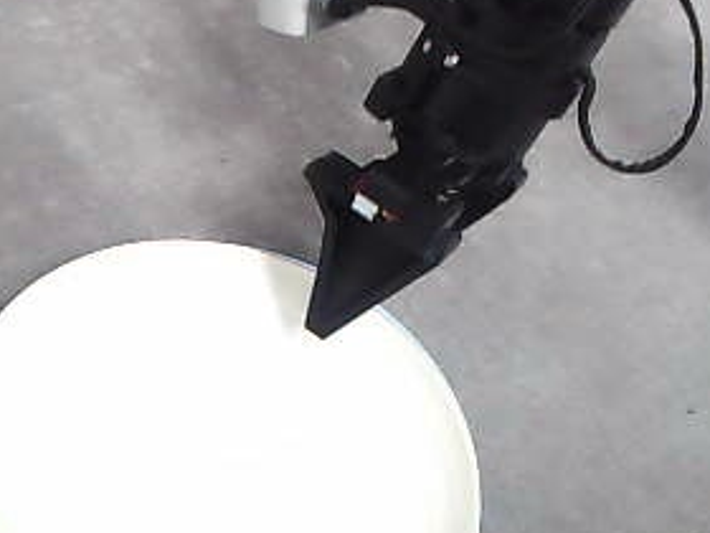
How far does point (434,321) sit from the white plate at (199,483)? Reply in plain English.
Between the white plate at (199,483) and point (434,321), the distance is 15.2 centimeters.
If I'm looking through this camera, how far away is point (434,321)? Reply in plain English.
Relative to the camera, point (434,321) sits at a depth of 54.5 centimeters.
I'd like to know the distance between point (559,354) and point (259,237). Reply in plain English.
In the real scene, point (559,354) and point (259,237) are separated by 15.2 centimeters, point to point.
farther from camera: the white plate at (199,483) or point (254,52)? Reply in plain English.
As for the white plate at (199,483) and point (254,52), the farther away is point (254,52).
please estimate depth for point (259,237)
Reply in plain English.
From the viewpoint of this photo, point (259,237) is 54.7 centimeters away.
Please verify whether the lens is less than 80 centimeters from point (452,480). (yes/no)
yes
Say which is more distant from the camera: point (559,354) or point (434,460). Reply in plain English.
Comparing how far point (559,354) and point (434,460) are from the camera, the farther is point (559,354).
